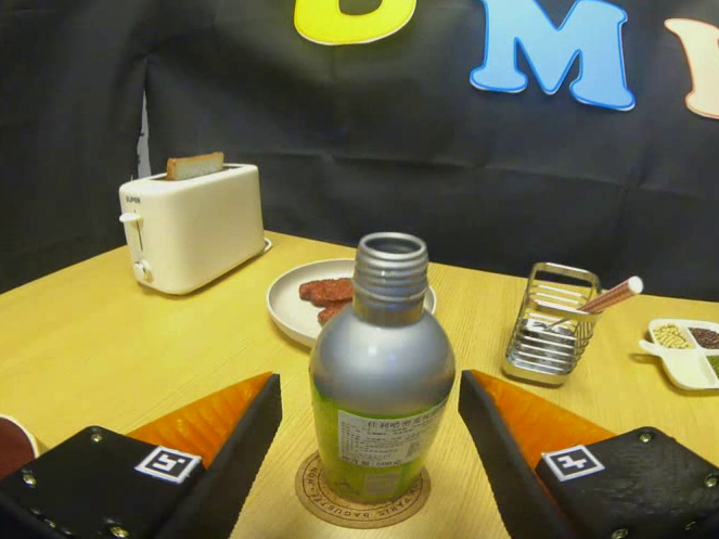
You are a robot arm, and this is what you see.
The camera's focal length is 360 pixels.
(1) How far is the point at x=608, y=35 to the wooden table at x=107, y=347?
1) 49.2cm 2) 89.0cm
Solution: 2
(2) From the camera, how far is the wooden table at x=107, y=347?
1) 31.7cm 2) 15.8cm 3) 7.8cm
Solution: 1
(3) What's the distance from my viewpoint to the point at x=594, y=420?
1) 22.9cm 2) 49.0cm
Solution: 1
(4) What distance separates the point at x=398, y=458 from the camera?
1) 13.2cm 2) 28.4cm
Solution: 1
